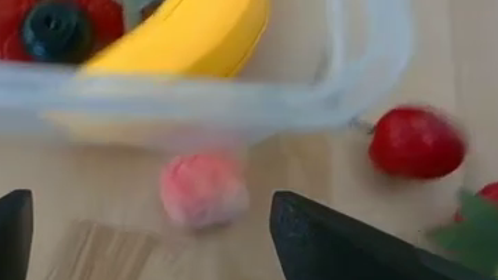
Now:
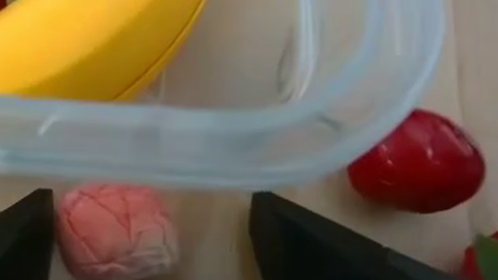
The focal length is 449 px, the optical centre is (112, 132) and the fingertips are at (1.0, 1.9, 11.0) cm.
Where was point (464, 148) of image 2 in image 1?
[450, 133]
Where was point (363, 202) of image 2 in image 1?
[382, 173]
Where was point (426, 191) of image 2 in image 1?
[425, 163]
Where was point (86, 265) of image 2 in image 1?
[186, 208]
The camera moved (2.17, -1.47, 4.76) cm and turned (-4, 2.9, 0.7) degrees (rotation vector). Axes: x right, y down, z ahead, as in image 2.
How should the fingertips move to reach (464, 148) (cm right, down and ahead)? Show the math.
Match in image 1: (450, 133)
Lens distortion: small
Corrected for the turn = (450, 133) rotated by (4, -2.9, -0.7) degrees = (416, 98)
Disparity in y = 98 - 148 = -50 px
Pixels from centre = 98 - 132 = -34 px
Depth = (focal length × move down - pixels from centre × move ahead) / disparity = (449 × (-1.47) - (-34) × 4.76) / (-50) = (-660.03 - (-161.84)) / (-50) = -498.19 / (-50) = 10.0 cm
Right of the camera = (x - centre x) × depth / focal length = (464 - 112) × 10.0 / 449 = 7.8 cm
Down from the camera = (y - centre y) × depth / focal length = (148 - 132) × 10.0 / 449 = 0.4 cm
From the fingertips = (right, down, depth) - fingertips = (7.8, 0.4, 10.0) - (1.0, 1.9, 11.0) = (6.8, -1.5, -1.0) cm
Between the fingers? no
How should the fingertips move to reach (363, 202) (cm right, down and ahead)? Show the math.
Match in image 1: (382, 173)
Lens distortion: small
Corrected for the turn = (382, 173) rotated by (4, -2.9, -0.7) degrees = (351, 138)
Disparity in y = 138 - 202 = -64 px
Pixels from centre = 138 - 132 = 6 px
Depth = (focal length × move down - pixels from centre × move ahead) / disparity = (449 × (-1.47) - 6 × 4.76) / (-64) = (-660.03 - 28.56) / (-64) = -688.59 / (-64) = 10.8 cm
Right of the camera = (x - centre x) × depth / focal length = (363 - 112) × 10.8 / 449 = 6.0 cm
Down from the camera = (y - centre y) × depth / focal length = (202 - 132) × 10.8 / 449 = 1.7 cm
From the fingertips = (right, down, depth) - fingertips = (6.0, 1.7, 10.8) - (1.0, 1.9, 11.0) = (5.0, -0.2, -0.2) cm
Between the fingers? no
